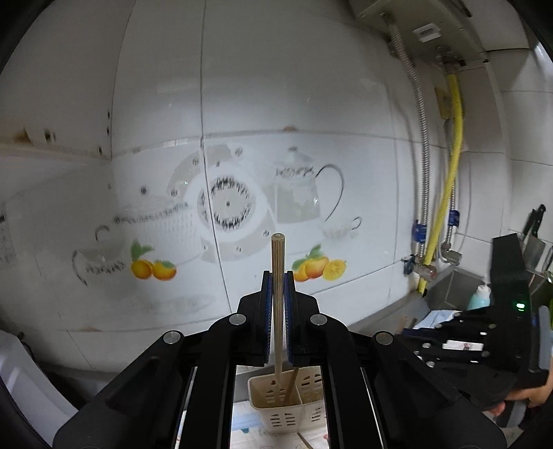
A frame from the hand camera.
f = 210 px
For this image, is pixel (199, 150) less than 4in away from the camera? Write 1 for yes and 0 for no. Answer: 0
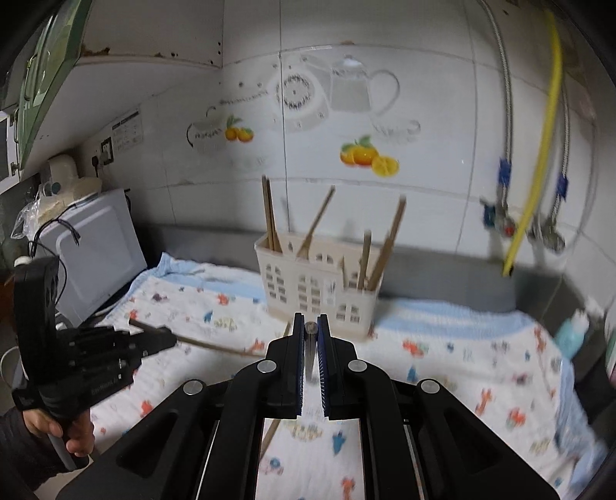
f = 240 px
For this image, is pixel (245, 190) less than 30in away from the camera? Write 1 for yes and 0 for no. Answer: 1
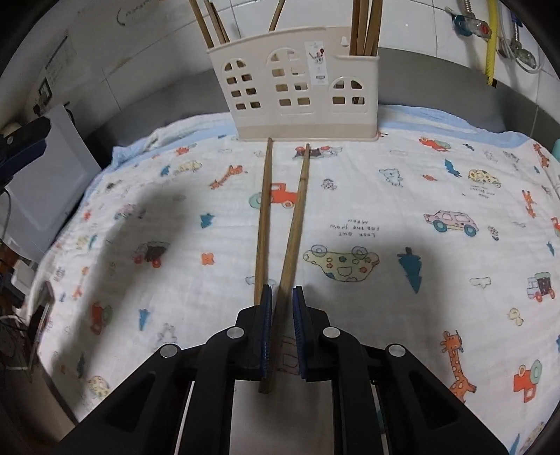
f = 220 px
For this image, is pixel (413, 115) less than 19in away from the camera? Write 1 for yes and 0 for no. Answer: 1
